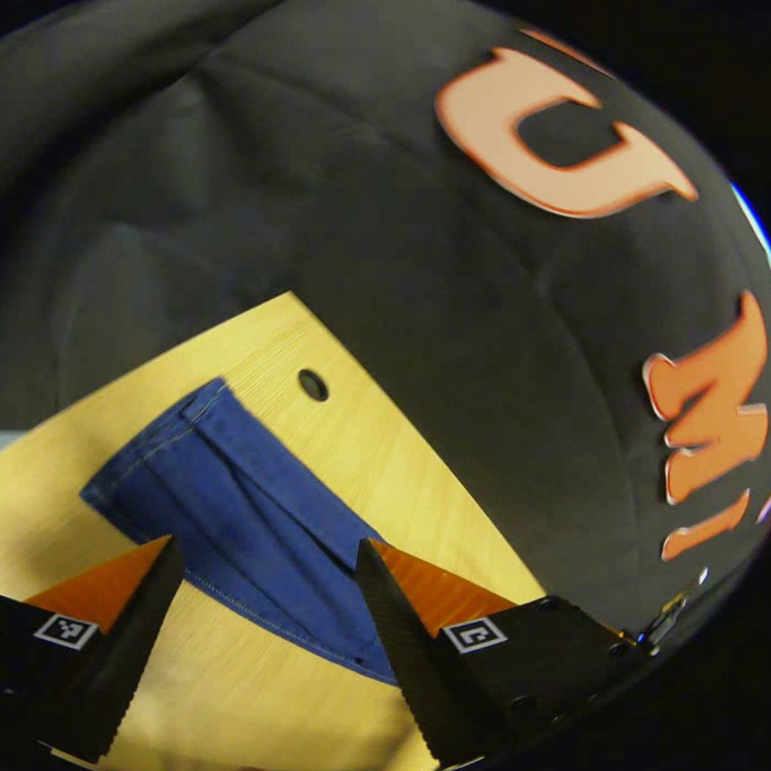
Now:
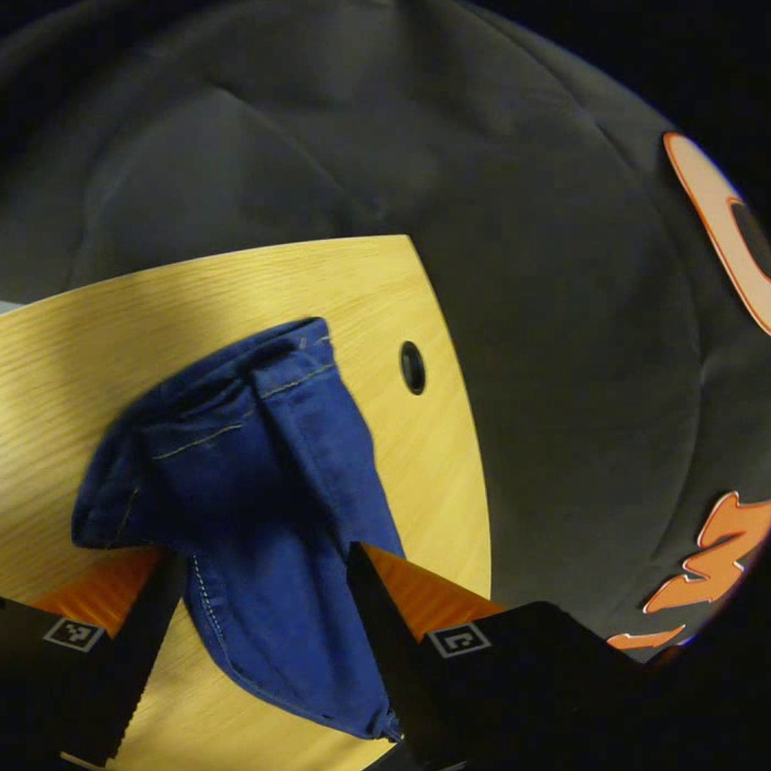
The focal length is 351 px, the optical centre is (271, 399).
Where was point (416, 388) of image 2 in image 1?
[320, 397]
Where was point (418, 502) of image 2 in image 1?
[358, 472]
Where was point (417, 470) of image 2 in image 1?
[346, 450]
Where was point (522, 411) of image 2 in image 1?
[427, 385]
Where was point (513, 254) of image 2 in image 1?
[356, 277]
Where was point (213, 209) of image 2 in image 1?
[147, 316]
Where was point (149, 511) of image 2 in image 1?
[158, 486]
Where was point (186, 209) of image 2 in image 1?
[128, 321]
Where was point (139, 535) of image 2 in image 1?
[156, 499]
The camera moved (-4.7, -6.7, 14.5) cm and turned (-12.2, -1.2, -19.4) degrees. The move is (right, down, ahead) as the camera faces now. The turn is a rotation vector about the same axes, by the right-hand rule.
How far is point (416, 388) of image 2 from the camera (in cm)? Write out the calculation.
Match in image 1: (320, 397)
Lens distortion: too large to triangulate
Depth by eye ≈ 33.0 cm
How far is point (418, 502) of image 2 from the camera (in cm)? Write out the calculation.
Match in image 1: (358, 472)
Lens distortion: too large to triangulate
Depth by eye ≈ 31.1 cm
